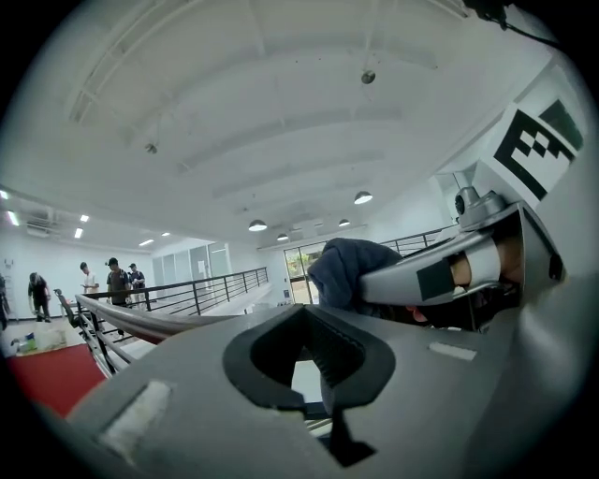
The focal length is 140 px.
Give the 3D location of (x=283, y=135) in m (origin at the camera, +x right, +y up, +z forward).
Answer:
(-0.390, 2.137, 2.670)

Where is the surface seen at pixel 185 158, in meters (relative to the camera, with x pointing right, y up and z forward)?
(-2.582, 1.704, 2.425)

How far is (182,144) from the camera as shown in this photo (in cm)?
207.5

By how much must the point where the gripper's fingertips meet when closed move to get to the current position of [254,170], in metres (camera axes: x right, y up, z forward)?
(-1.311, 1.821, 3.512)

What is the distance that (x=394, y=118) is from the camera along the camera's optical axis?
2371 millimetres

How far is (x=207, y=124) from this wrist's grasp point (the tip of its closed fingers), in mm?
3242

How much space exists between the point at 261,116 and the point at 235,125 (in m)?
0.532

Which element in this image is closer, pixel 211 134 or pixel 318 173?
pixel 211 134

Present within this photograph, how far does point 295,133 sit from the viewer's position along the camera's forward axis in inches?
106.03

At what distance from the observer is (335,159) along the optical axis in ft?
12.483

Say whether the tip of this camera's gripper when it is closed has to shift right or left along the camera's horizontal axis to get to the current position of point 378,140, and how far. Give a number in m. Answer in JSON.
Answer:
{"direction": "right", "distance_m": 2.074}

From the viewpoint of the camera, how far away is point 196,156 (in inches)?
98.90

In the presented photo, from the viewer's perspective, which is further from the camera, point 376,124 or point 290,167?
point 290,167

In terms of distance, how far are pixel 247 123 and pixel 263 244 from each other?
260.44 inches

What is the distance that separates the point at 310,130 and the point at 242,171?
2.047 meters

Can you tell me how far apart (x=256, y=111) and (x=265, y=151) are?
104.5 cm

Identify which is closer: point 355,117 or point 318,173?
point 355,117

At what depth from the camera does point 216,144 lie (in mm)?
2439

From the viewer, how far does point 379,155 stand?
12.279 ft

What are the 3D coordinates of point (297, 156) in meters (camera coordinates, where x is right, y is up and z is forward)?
(-0.110, 2.049, 3.452)

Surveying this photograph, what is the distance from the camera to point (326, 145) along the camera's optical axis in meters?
3.210

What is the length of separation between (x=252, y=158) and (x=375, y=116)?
305.2 cm

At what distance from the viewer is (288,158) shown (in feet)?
11.382

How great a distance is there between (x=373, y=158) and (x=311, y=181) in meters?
2.166
